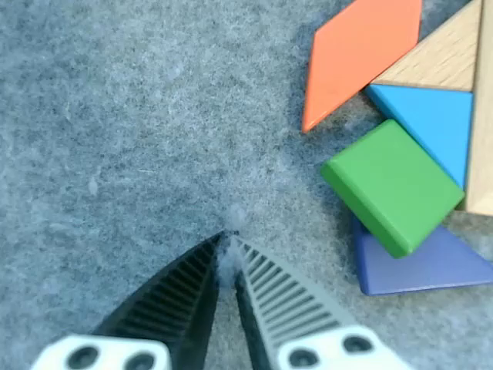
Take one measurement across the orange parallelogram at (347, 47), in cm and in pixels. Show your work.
Physical size ≈ 2.6 cm
Opposite edges: (327, 21), (373, 80)
Apparent size = √((373 - 327)² + (80 - 21)²) = 75 px
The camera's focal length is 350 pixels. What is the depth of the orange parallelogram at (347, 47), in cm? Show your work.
Distance = focal length · physical size / apparent size = 350 · 2.6 / 75 = 12.1 cm
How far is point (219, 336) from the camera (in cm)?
13.0
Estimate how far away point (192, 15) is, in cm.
13.3
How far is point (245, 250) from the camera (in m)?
0.12
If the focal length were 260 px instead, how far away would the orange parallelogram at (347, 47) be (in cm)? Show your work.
Distance = focal length · physical size / apparent size = 260 · 2.6 / 75 = 9.0 cm
